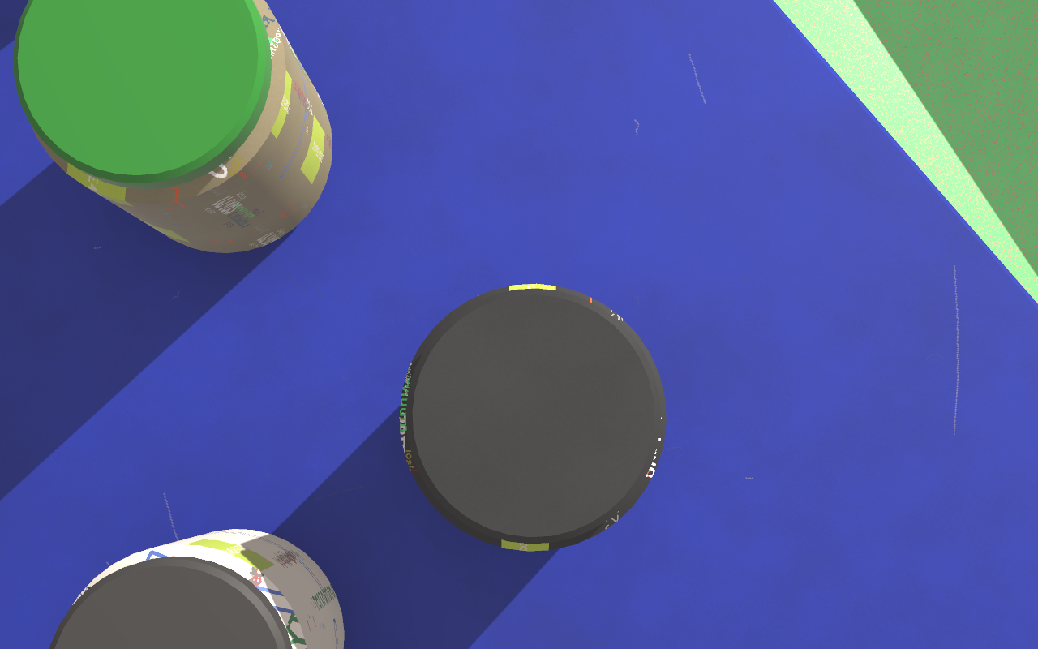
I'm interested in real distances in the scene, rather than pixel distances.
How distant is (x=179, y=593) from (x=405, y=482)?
5.61 inches

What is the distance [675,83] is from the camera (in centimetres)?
62.5

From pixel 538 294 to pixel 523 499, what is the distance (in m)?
0.06

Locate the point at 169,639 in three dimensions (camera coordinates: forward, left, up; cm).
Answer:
(48.4, 10.3, -9.3)

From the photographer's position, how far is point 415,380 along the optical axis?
1.531 ft

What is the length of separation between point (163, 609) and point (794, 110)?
11.87 inches

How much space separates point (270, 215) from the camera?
571 millimetres

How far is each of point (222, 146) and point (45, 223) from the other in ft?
0.57

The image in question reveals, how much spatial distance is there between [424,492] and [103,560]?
0.18 meters

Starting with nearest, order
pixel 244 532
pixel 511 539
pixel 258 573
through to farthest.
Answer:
pixel 511 539 → pixel 258 573 → pixel 244 532

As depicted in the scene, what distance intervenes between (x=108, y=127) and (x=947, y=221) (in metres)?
0.32

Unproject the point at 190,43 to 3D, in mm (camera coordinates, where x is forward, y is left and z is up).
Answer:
(475, 95, 81)

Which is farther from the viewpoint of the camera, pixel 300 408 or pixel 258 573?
pixel 300 408

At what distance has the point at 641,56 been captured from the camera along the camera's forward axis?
0.63 metres

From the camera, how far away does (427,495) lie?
48.3 cm

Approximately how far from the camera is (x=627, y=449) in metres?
0.47

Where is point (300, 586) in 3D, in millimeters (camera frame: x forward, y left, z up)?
(542, 72, -87)

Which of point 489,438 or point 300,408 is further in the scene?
point 300,408

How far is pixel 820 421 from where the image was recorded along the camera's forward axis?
61.5 centimetres

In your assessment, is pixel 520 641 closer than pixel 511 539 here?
No

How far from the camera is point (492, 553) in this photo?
61.2cm

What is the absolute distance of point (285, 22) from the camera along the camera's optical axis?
627mm

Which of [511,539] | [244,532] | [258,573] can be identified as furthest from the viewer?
[244,532]
